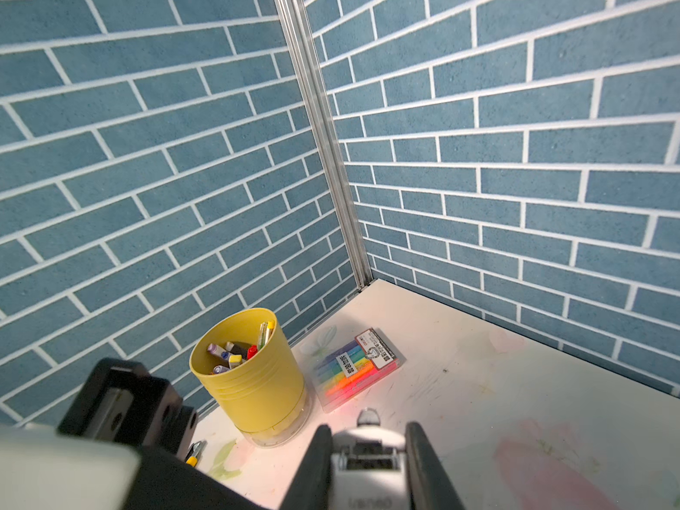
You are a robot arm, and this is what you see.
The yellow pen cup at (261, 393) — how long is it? 18.9 centimetres
